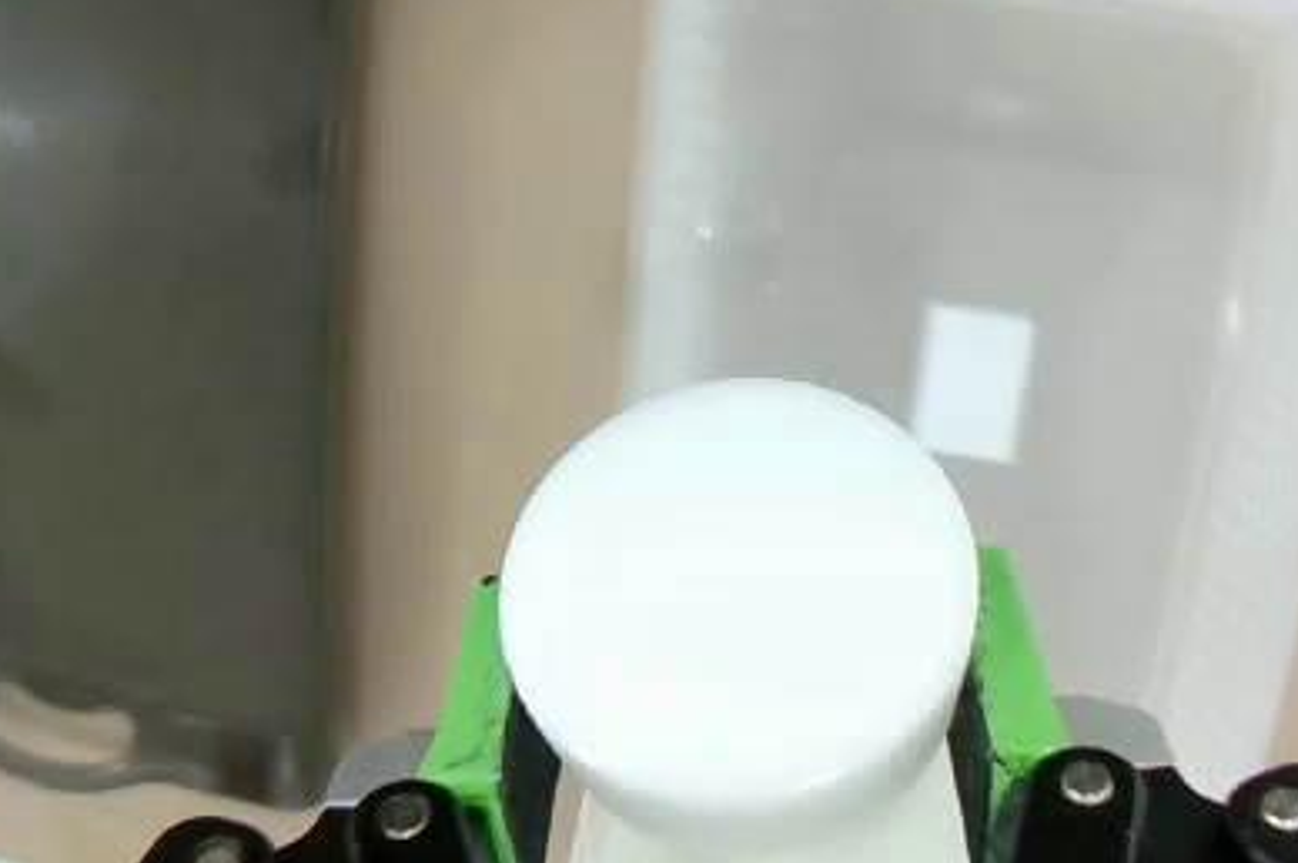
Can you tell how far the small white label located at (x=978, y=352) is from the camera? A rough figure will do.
16 in
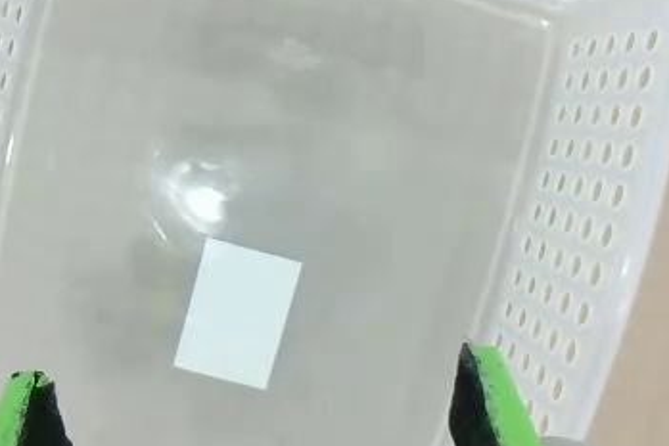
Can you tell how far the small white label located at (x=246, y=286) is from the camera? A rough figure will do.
10 in
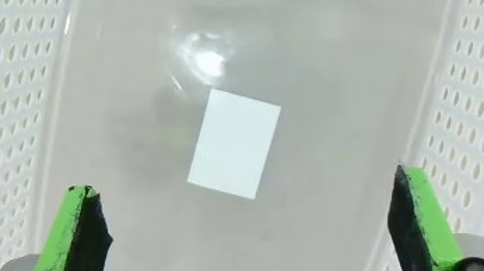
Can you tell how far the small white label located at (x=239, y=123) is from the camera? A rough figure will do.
10 in
